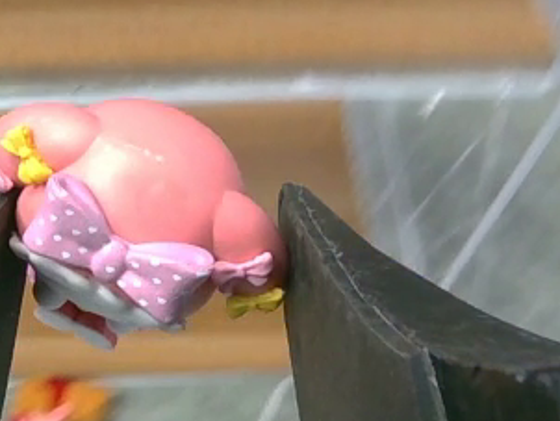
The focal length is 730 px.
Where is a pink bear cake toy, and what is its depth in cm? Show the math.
Position in the image: (136, 221)
Endpoints: (93, 107), (179, 328)
Span in pixels = √((179 - 93)² + (328 - 107)²) = 237 px
Physical span ≈ 4.0 cm
Depth = focal length · physical span / span in pixels = 730 · 4.0 / 237 = 12.3 cm
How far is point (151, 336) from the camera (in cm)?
40.2
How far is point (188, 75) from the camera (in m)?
0.209
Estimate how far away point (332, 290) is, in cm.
9.3
